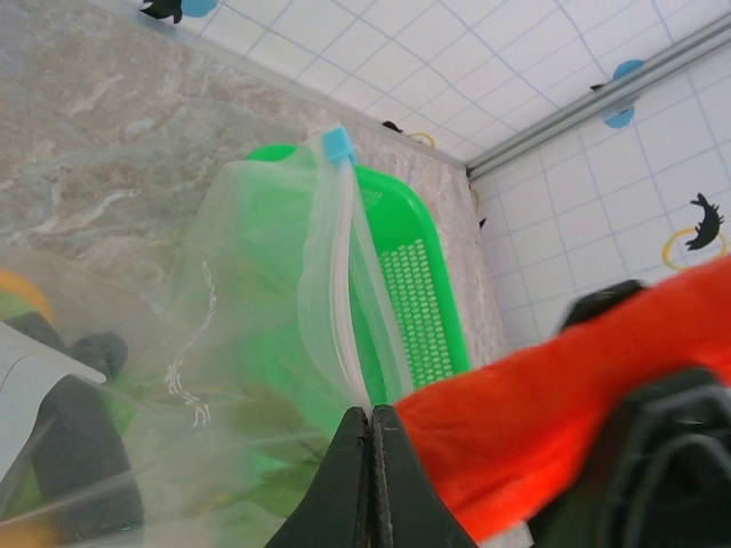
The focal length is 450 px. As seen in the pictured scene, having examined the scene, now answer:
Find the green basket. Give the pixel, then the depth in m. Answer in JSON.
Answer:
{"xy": [420, 299], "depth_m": 0.533}

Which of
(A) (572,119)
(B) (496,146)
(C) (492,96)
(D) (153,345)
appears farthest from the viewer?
(B) (496,146)

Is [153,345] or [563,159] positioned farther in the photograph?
[563,159]

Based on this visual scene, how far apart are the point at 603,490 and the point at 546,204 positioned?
813 mm

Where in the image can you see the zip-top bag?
[234, 320]

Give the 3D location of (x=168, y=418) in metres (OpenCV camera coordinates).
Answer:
(-0.149, 0.109, 0.340)

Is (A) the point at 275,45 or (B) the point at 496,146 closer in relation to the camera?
(A) the point at 275,45

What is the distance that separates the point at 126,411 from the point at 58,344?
0.070 metres

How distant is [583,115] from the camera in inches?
30.45

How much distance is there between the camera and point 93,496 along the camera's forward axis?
30.1cm

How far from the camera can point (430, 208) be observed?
0.741 m

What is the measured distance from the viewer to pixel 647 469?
0.087m

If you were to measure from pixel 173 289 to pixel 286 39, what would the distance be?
0.364 metres

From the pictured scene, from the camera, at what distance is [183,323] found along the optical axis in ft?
1.195

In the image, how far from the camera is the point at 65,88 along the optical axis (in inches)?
15.23

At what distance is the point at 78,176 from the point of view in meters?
0.371

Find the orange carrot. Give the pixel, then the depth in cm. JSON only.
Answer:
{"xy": [537, 394], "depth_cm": 9.6}

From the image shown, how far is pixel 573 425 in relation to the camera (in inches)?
3.61

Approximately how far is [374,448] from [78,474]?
31.7cm

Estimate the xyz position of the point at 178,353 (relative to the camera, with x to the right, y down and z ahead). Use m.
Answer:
(-0.148, 0.061, 0.355)
